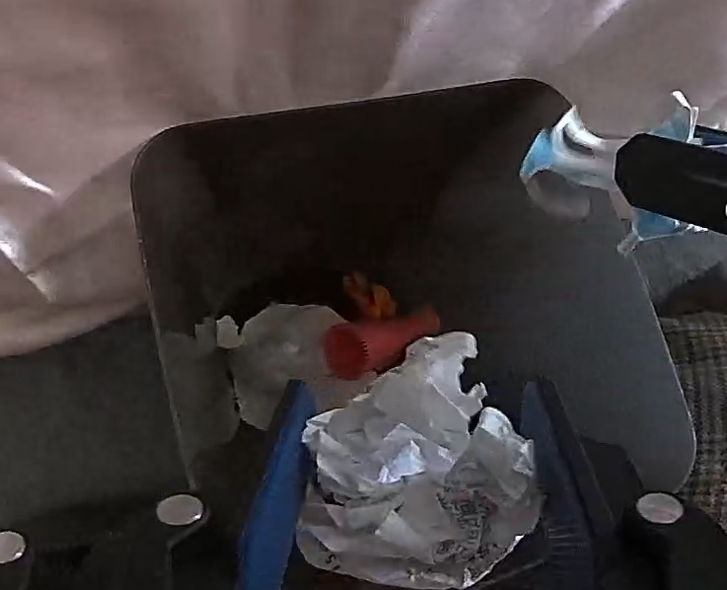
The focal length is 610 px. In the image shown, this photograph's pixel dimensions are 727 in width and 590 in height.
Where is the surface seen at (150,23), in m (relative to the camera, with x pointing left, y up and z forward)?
(0.060, 0.072, 0.147)

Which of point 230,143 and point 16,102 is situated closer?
point 16,102

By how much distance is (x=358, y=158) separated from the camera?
0.943 ft

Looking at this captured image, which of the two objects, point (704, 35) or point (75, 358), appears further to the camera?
point (75, 358)

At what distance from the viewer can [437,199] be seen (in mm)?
353

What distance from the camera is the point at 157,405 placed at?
1.238 feet

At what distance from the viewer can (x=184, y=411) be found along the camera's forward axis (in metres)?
0.205

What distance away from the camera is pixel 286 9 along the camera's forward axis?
159 mm

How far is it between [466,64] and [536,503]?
0.173m

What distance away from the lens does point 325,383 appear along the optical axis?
393 mm

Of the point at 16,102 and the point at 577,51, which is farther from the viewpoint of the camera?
the point at 577,51

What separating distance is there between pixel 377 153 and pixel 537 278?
0.107m

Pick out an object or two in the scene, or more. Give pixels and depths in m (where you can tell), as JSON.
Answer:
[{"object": "white tissue wad", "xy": [274, 347], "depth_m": 0.396}, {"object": "crumpled white paper", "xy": [417, 475], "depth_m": 0.105}, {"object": "dark bin", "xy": [186, 219]}, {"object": "blue-and-white wrapper", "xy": [561, 168], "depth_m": 0.151}, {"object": "red tube-shaped scrap", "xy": [378, 347], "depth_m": 0.398}]

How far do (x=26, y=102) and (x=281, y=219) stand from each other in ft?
0.654

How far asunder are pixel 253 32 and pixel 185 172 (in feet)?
0.265

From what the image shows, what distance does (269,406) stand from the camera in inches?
15.44

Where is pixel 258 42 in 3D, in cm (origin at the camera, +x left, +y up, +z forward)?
(3.3, 7.6, 17.4)

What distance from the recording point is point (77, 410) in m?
0.365
